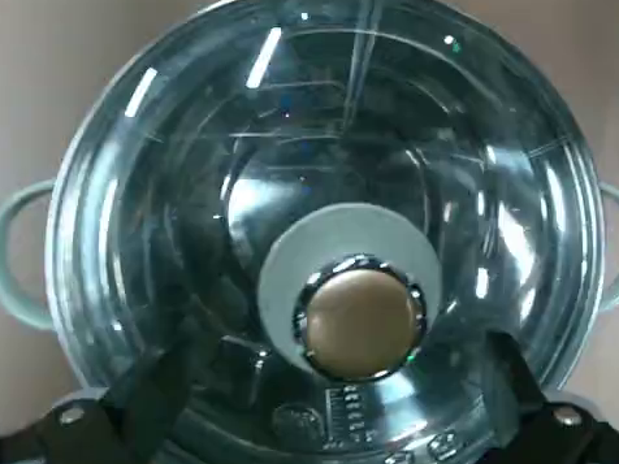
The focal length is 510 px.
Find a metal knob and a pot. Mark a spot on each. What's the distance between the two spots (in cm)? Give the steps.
Metal knob: pixel (359, 317), depth ≈ 16.2 cm
Pot: pixel (333, 176), depth ≈ 22.8 cm
Offset in the image plane ≈ 4.7 cm
Depth offset = 22.8 − 16.2 = 6.6 cm
Straight-line distance = √(offset in the image plane² + depth offset²) = √(4.7² + 6.6²) = 8.1 cm
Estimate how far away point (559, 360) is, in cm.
24.0
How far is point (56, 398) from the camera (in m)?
0.346
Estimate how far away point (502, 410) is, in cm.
11.6
